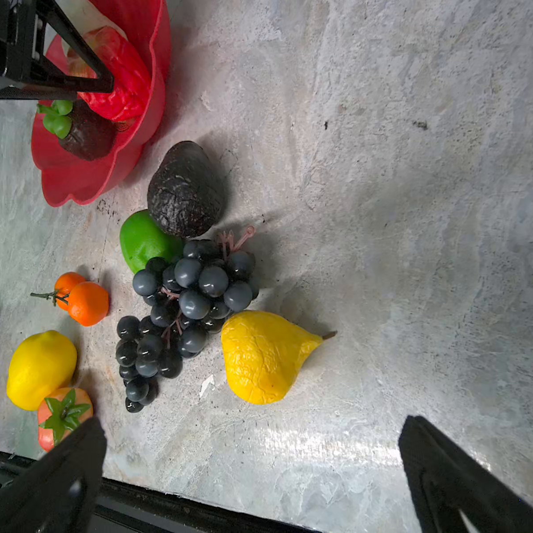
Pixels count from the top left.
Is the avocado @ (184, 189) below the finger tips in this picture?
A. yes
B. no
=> B
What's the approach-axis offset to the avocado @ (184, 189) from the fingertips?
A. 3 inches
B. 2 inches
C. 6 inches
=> C
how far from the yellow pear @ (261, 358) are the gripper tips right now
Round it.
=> 3 inches
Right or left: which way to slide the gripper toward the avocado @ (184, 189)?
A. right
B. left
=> B
